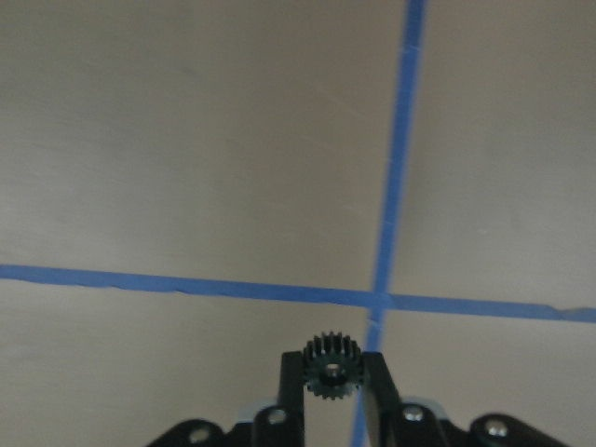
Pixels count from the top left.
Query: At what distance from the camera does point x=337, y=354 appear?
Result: Depth: 5.8 in.
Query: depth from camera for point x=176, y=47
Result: It's about 8.3 in away.
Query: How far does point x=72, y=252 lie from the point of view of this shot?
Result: Close to 9.4 in.
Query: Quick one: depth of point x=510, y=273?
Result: I'd say 10.0 in.
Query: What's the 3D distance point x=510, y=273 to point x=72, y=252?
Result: About 9.8 in apart.
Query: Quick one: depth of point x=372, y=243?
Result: 9.6 in or so.
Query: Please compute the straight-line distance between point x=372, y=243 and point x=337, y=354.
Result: 4.2 in or so.
